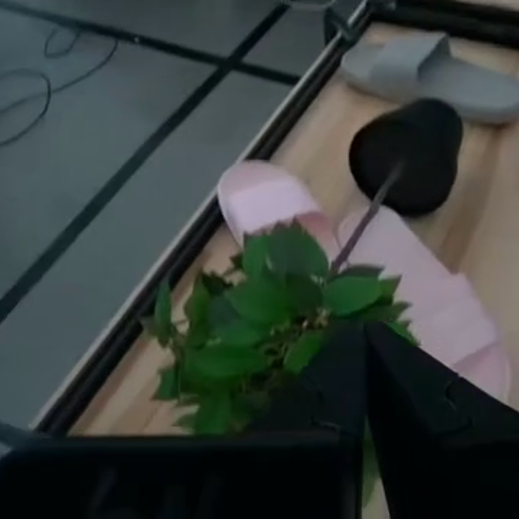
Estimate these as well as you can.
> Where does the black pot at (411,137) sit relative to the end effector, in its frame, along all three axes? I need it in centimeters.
8.1 centimeters to the right, 1.4 centimeters up and 39.9 centimeters forward
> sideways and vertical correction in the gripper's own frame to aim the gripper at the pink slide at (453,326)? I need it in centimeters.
10.7 centimeters to the right and 13.9 centimeters down
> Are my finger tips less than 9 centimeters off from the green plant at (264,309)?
no
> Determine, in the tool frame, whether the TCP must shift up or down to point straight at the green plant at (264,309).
down
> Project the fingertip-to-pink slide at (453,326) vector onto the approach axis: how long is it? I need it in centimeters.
27.6 centimeters
